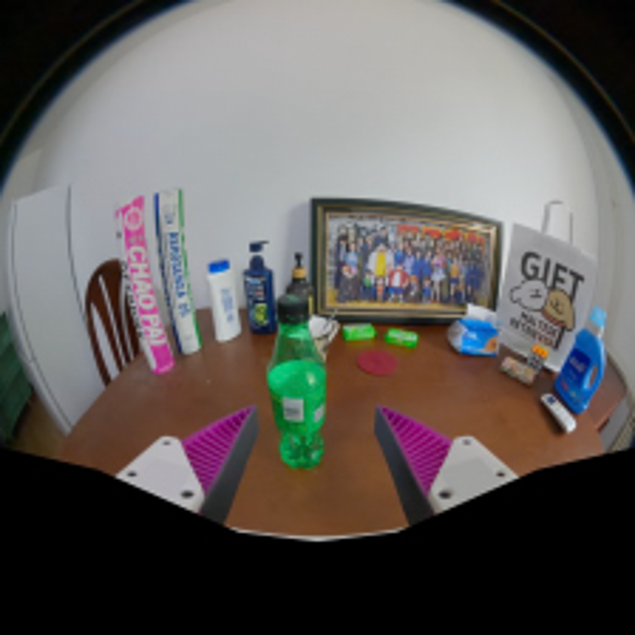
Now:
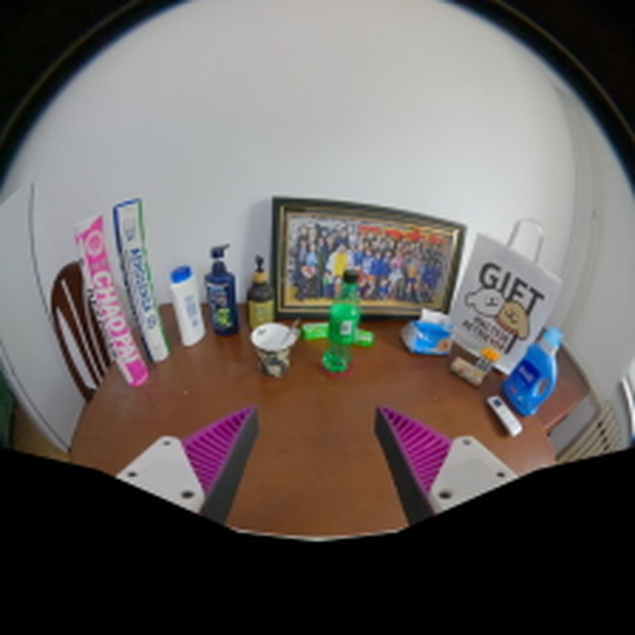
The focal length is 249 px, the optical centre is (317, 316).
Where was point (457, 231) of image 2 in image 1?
[495, 228]
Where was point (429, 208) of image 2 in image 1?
[465, 207]
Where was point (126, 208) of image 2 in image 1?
[166, 193]
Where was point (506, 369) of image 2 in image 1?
[556, 368]
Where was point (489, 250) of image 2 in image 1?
[526, 239]
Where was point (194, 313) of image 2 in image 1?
[230, 307]
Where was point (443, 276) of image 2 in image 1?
[486, 276]
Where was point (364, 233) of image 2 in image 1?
[403, 233]
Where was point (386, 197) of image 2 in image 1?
[422, 197]
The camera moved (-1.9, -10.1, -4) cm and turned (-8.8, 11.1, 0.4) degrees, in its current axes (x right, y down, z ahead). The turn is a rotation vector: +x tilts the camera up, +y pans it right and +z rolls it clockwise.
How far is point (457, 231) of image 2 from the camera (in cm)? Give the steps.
Same point in image 1: (495, 228)
Lens distortion: too large to triangulate
Estimated depth: about 68.7 cm
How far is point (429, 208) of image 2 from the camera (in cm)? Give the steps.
Same point in image 1: (465, 207)
Lens distortion: too large to triangulate
Estimated depth: about 70.2 cm
